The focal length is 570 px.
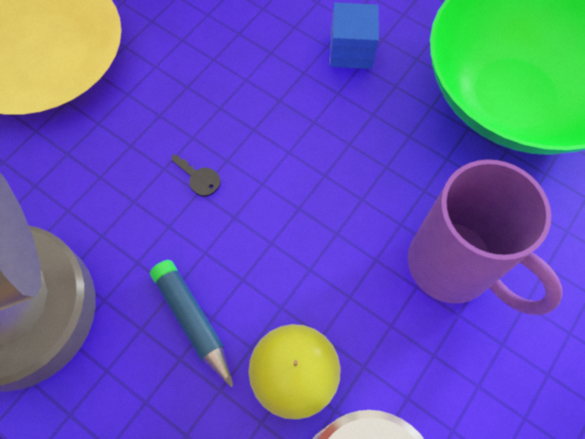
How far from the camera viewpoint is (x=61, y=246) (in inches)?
16.19

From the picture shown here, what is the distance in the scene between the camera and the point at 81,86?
48.4 centimetres

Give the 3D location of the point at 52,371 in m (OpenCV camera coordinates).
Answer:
(-0.169, 0.107, 0.399)

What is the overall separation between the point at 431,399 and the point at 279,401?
11.9 centimetres

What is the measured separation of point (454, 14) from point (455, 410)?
32.6 cm

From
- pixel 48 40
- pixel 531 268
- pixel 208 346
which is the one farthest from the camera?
pixel 48 40

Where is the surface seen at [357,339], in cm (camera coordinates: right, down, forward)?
(4.9, 8.9, 42.3)

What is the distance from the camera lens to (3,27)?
0.525m

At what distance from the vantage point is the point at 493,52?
1.709 feet

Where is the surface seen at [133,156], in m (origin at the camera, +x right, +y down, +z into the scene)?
(-0.134, -0.053, 0.479)

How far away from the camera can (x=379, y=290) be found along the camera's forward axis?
1.436 feet

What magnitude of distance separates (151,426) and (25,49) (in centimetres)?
35.2

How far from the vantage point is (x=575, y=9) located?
499 millimetres

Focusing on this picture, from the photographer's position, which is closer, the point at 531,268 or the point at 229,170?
the point at 531,268

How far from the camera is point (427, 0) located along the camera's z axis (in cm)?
55.1

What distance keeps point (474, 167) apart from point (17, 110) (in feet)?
1.194

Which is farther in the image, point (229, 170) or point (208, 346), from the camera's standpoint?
point (229, 170)

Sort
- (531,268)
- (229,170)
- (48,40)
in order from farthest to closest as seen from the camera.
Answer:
1. (48,40)
2. (229,170)
3. (531,268)

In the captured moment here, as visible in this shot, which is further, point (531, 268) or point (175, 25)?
point (175, 25)

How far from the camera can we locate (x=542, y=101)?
0.503m

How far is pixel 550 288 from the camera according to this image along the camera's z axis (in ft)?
1.159

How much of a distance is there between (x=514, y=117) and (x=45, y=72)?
41.5cm

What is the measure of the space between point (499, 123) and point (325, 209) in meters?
0.173
